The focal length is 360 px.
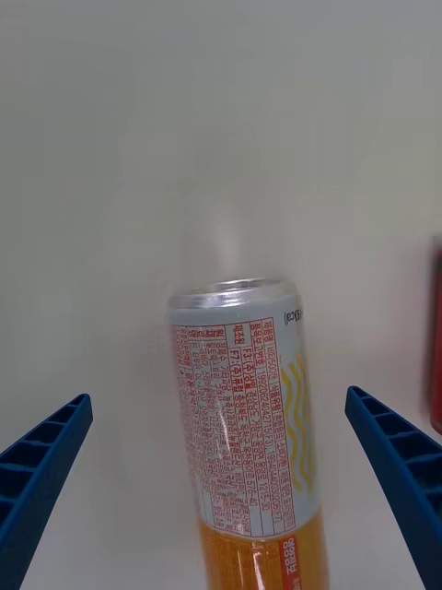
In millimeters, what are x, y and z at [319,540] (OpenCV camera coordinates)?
(39, 95, 139)

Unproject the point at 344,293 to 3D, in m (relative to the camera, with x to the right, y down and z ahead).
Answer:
(0.064, -0.001, 0.185)

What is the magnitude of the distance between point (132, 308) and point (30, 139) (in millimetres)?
79

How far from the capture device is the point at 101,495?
161 millimetres

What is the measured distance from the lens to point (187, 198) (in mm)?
161

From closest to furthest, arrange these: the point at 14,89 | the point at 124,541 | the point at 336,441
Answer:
1. the point at 14,89
2. the point at 124,541
3. the point at 336,441

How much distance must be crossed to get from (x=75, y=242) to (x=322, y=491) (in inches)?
6.94

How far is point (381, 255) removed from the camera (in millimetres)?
189

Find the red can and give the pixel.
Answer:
[436,341]

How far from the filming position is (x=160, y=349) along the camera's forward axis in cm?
16.3

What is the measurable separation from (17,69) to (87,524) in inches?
7.60

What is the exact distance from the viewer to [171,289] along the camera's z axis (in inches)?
6.38

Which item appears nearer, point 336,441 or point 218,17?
point 218,17

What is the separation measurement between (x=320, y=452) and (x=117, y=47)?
0.213 metres

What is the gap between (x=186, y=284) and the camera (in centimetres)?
16.4

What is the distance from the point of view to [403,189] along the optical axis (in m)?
0.190

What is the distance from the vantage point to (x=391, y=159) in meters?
0.186

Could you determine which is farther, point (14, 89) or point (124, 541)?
point (124, 541)
